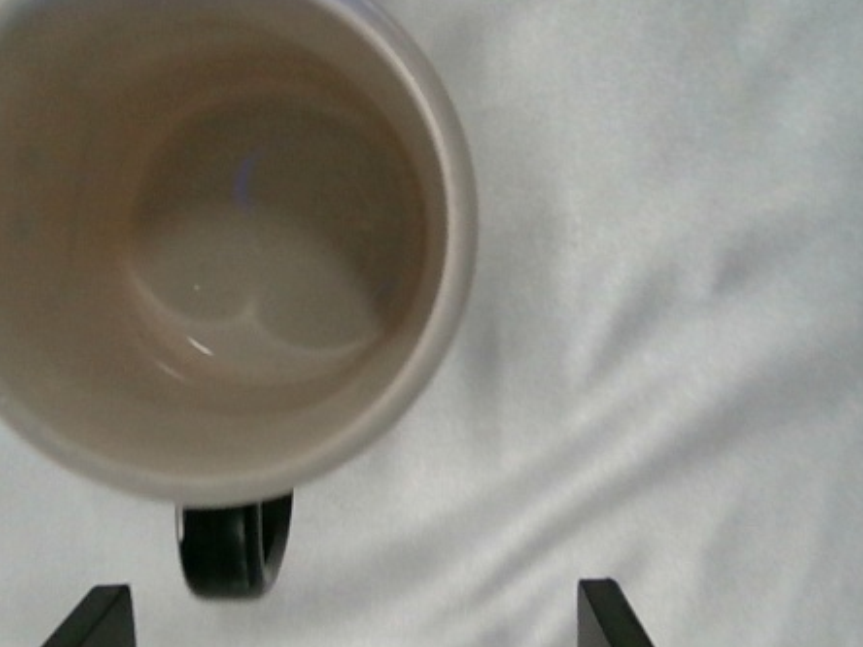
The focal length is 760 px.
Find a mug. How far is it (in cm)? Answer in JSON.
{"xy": [193, 203], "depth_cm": 19.4}
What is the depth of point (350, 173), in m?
0.194
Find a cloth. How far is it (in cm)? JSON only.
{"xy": [727, 387], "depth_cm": 20.2}
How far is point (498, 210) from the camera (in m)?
0.198
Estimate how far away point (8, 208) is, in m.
0.169
